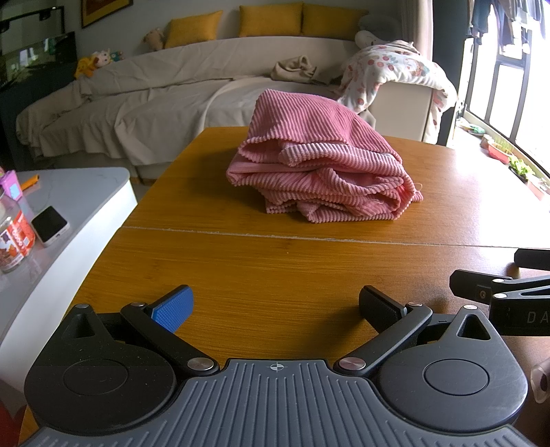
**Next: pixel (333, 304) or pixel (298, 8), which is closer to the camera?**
From the camera's viewpoint, the closer of pixel (333, 304) and pixel (298, 8) is pixel (333, 304).

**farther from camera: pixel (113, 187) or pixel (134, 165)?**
Depth comparison of pixel (113, 187) and pixel (134, 165): the farther is pixel (134, 165).

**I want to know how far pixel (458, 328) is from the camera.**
Pixel (458, 328) is at a depth of 6.7 centimetres.

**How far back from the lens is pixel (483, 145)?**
The scene depth at pixel (483, 145) is 199.1 centimetres.

